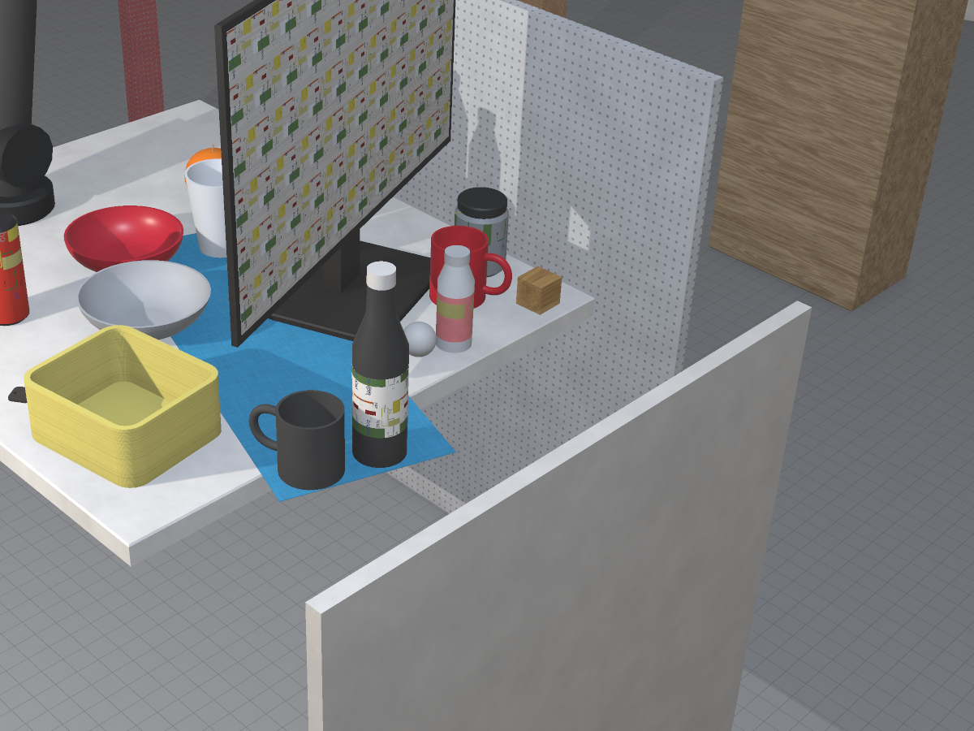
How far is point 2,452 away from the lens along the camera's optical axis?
1.67 metres

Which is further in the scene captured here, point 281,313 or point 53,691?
point 53,691

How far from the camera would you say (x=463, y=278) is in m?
1.80

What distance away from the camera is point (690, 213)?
2068mm

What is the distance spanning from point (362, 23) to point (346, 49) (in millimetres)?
46

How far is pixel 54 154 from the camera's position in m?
2.25

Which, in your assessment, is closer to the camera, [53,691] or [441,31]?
[441,31]

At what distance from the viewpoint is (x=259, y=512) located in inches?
106.46

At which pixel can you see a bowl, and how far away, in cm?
(144,296), 191.1 cm

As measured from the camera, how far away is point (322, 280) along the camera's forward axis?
1.96 m

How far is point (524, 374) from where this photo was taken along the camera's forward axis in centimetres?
243.7

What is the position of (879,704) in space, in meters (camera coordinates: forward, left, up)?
(2.383, -0.612, -0.528)

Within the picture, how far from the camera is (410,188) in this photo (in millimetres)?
2463

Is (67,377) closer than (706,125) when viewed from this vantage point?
Yes

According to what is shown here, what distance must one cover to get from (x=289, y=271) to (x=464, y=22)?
0.65 m

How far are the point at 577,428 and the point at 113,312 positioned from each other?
80.9 cm

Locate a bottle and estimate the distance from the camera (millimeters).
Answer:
[455, 301], 1815 millimeters

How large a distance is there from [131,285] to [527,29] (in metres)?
0.67

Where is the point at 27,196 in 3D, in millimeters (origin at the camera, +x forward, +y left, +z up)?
(2067, 621, 229)
